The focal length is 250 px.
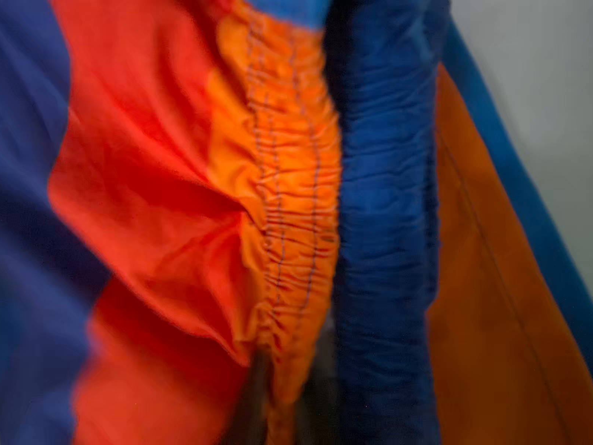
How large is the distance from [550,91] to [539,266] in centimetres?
6.0

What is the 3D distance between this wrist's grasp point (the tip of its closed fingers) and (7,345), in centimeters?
12.6

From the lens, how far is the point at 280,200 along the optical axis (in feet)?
0.27

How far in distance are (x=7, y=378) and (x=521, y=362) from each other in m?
0.21

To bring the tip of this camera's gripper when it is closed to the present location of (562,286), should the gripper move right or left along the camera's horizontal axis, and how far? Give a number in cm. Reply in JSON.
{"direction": "right", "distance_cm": 10.1}

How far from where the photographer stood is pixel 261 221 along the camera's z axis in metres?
0.09

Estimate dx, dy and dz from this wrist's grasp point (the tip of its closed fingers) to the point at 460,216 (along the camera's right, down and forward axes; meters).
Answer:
(0.071, -0.052, 0.007)

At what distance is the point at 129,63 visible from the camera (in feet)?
0.26

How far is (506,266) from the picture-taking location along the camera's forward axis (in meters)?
0.10

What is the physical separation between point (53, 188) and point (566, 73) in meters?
0.20

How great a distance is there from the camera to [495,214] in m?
0.10

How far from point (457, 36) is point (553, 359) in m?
0.12

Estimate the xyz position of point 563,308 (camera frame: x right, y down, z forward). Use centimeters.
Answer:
(9.3, 2.8, 9.4)

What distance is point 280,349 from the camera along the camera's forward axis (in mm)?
83

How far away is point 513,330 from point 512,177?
53mm

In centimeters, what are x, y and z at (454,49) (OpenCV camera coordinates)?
(6.4, -6.6, 10.6)

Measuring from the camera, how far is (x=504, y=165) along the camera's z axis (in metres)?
0.10

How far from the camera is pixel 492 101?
0.10 meters

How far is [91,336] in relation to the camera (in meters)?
0.10

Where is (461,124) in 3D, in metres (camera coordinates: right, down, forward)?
(0.065, -0.036, 0.103)

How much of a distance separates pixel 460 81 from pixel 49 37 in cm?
16.3
